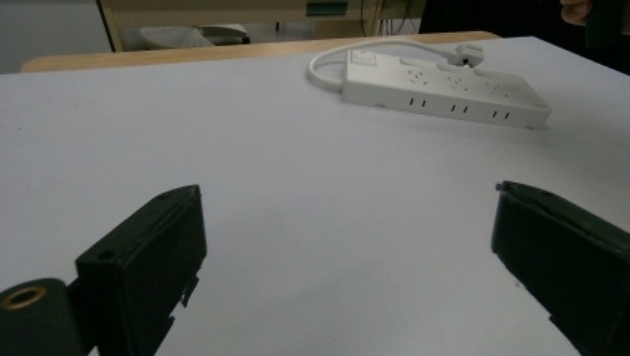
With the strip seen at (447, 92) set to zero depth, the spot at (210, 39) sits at 162 centimeters.
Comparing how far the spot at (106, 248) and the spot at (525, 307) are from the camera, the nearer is the spot at (106, 248).
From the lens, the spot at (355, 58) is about 36 centimeters away.
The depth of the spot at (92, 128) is 26 centimeters.
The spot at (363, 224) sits 21 centimeters from the camera.
